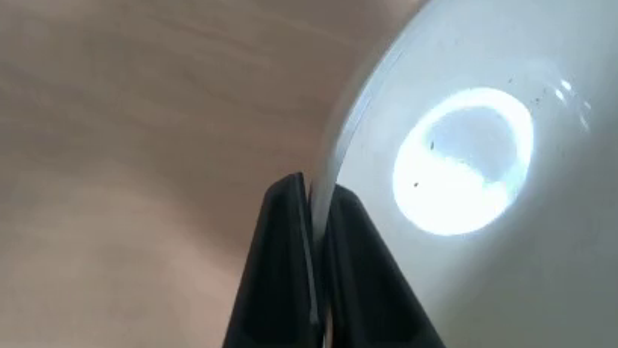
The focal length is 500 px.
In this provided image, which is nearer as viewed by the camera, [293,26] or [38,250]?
[38,250]

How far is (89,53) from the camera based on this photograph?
16.6 centimetres

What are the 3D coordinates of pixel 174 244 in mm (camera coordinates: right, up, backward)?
(-45, -24, -162)

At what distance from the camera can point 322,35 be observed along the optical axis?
21.4cm

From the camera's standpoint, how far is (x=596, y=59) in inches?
6.46

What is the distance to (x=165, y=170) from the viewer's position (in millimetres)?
167

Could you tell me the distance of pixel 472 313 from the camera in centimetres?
17.6

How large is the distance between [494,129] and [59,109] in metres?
0.146

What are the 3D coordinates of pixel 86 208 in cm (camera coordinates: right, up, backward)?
(-7.1, -1.1, -15.2)

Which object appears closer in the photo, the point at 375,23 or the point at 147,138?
the point at 147,138

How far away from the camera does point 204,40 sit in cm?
18.8

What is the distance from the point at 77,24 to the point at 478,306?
0.172 m

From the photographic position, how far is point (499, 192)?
185 millimetres

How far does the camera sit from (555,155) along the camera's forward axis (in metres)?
0.181

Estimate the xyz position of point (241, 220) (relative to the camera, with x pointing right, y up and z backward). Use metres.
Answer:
(-0.024, -0.017, -0.175)

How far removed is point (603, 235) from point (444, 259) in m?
0.056

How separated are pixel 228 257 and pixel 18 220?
0.068m

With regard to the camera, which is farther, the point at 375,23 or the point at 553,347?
the point at 375,23

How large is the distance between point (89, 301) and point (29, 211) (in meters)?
0.033

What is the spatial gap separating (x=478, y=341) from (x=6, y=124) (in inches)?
6.75

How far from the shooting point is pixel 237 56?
0.192 metres
